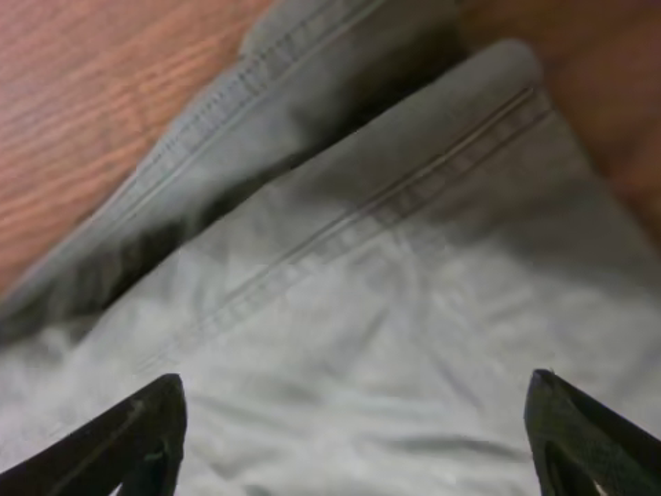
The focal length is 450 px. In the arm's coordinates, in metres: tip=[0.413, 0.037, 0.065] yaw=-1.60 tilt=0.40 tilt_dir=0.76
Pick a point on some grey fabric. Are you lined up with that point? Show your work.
Grey fabric: pixel (434, 266)
Where the gripper would land: (408, 316)
Gap right in the picture ≈ 0.008 m
Gap up in the picture ≈ 0.019 m
Picture right, in the arm's axes = (cos(yaw), sin(yaw)) = (cos(-1.60), sin(-1.60)) = (-0.029, -1.000)
Picture up, in the arm's axes = (-sin(yaw), cos(yaw)) = (1.000, -0.029)
Move = gap right × picture right + gap up × picture up = 0.008 × (-0.029, -1.000) + 0.019 × (1.000, -0.029) = (0.019, -0.009) m
Target = tip + move = (0.413, 0.037) + (0.019, -0.009) = (0.432, 0.028) m
Distance to move = √(0.019² + (-0.009)²) = 0.021 m
Lined up (within 0.02 m)? 0.021 ≥ 0.02, so no
